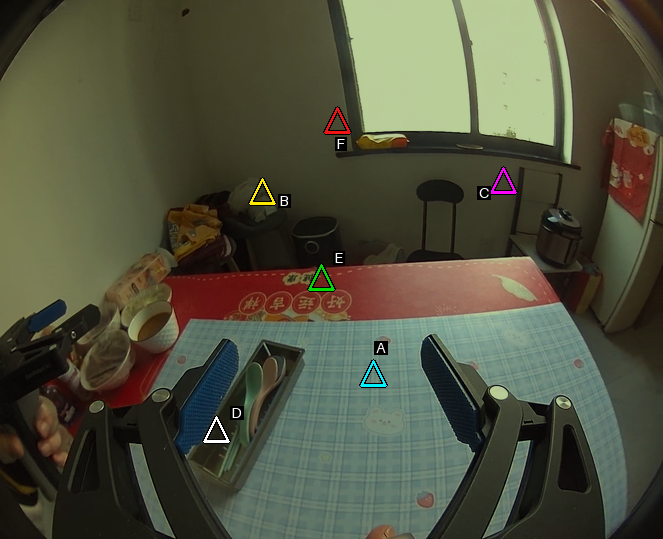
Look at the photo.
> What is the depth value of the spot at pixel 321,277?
69.5 centimetres
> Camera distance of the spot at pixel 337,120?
109.4 centimetres
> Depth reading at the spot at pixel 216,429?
34.8 centimetres
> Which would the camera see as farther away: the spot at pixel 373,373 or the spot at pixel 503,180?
the spot at pixel 503,180
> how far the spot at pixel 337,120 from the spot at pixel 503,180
96.3 centimetres
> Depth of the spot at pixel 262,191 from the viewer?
117.4 centimetres
